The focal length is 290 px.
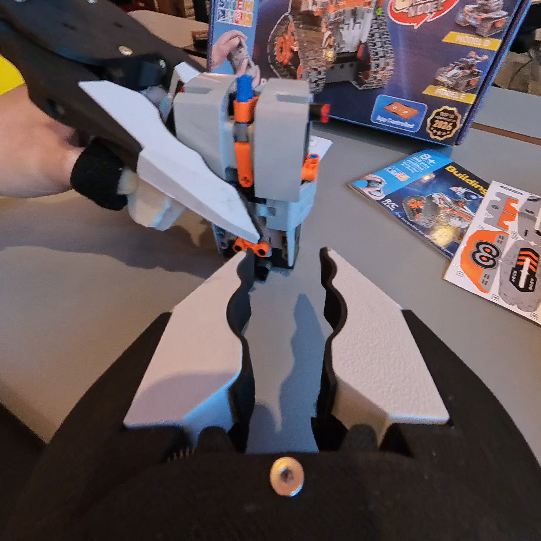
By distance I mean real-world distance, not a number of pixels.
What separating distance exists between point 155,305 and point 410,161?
29.0 cm

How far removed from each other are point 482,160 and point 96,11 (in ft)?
1.21

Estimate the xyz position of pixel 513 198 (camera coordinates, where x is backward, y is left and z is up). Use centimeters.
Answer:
(-26.8, -24.0, 7.0)

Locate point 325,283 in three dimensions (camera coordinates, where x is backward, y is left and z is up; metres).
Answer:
(-0.130, -0.026, -0.006)

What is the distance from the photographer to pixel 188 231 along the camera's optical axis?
25.3 cm

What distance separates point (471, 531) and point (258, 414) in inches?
5.16

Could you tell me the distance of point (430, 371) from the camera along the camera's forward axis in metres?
0.07

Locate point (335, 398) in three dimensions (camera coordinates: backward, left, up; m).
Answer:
(-0.070, -0.016, -0.032)

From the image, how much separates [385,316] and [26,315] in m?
0.23

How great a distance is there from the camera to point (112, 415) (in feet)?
0.22

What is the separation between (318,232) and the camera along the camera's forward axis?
0.25 metres

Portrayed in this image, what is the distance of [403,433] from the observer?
58 millimetres

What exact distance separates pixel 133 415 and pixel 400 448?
58 mm

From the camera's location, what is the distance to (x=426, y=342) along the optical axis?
7.8 cm

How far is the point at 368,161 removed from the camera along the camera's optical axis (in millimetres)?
317

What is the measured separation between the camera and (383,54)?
0.29m

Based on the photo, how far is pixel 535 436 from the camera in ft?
0.48

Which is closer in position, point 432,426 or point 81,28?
point 432,426

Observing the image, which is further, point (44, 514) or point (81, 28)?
point (81, 28)

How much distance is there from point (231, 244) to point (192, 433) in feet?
0.48

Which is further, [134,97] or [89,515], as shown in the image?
[134,97]
